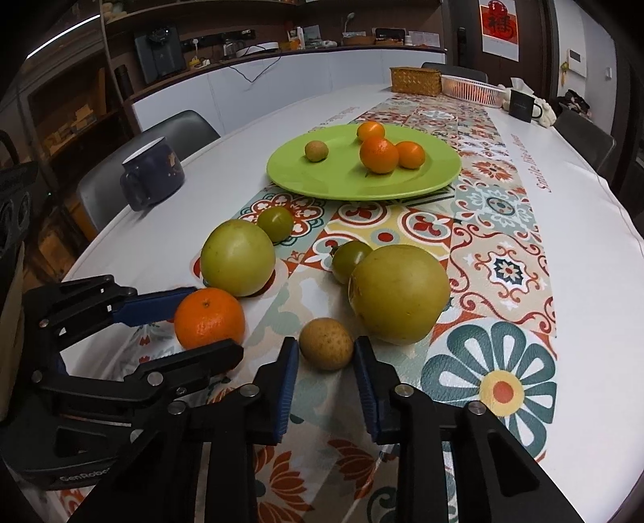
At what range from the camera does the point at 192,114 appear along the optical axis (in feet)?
1.46

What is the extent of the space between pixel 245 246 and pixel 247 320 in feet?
0.15

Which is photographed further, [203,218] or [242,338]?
[203,218]

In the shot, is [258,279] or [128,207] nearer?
[258,279]

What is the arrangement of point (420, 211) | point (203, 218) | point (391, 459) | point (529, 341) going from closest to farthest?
point (391, 459), point (529, 341), point (420, 211), point (203, 218)

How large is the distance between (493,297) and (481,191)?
0.14m

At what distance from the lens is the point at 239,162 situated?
329mm

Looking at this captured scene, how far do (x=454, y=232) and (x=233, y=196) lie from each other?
0.23 m

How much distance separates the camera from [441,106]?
1.595 ft

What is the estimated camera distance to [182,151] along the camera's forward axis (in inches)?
17.28

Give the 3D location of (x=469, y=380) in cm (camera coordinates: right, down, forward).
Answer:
(7.5, 5.4, 10.6)

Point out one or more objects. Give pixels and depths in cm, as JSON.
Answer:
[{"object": "dark mug", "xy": [155, 173], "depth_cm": 26.4}, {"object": "large yellow-green pear", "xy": [399, 294], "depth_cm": 9.7}, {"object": "small brown fruit", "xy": [326, 342], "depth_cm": 10.8}, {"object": "small green tomato", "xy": [350, 258], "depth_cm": 14.1}]

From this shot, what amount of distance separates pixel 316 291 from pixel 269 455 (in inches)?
3.99

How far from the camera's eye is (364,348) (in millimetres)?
107

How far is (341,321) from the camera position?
14.1 cm

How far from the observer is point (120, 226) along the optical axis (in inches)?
11.24

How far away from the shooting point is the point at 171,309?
0.410 feet

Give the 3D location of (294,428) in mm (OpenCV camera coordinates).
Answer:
(-15, 74, 104)
